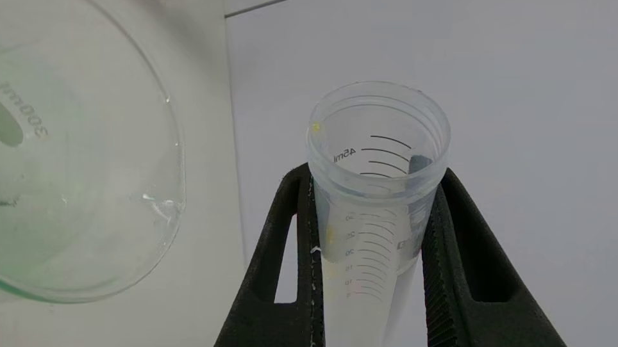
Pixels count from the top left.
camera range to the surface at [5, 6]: 8.3 inches
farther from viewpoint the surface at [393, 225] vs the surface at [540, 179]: the surface at [540, 179]
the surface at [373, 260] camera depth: 5.9 inches
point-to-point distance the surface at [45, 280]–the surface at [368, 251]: 6.0 inches
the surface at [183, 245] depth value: 11.8 inches
